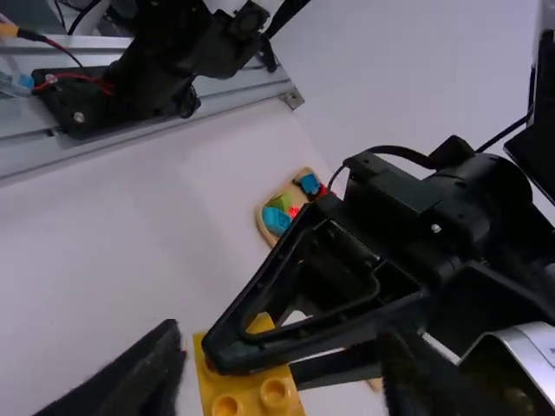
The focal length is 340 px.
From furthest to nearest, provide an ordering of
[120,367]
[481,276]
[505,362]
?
[481,276], [505,362], [120,367]

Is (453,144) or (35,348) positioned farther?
(35,348)

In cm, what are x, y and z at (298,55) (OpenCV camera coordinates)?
(4.6, -35.8, 77.6)

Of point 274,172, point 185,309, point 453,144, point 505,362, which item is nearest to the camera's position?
point 505,362

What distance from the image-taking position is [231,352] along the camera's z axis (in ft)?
0.39

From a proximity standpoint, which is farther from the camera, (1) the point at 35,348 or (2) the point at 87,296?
(2) the point at 87,296

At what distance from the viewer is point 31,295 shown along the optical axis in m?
0.27

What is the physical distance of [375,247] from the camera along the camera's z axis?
5.47 inches

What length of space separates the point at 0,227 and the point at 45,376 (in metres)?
0.12

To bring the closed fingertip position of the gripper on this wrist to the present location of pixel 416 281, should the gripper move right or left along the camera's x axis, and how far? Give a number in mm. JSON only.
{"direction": "right", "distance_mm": 51}

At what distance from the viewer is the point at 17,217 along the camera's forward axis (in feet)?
0.92

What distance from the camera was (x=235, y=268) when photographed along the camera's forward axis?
0.45 meters

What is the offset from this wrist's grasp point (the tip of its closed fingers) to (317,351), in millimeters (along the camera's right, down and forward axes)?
(13, 15, 26)

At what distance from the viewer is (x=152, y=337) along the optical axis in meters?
0.08

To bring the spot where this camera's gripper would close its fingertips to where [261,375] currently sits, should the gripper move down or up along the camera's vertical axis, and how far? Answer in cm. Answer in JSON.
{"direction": "down", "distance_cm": 2.3}

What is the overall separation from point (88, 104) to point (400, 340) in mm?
351

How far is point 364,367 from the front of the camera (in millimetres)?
147

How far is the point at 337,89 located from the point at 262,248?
0.44 m

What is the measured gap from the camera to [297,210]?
59.7 centimetres

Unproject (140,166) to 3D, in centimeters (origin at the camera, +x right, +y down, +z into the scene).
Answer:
(-16.3, -5.4, 40.2)

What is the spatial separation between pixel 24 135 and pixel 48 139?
0.054 ft

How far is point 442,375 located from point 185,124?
1.613 ft

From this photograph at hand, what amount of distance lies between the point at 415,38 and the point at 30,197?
698 millimetres

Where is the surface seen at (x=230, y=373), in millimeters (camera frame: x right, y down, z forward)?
(-16, 55, 115)

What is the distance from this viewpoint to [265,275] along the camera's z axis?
0.462 feet

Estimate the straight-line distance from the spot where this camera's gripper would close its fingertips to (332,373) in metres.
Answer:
0.06
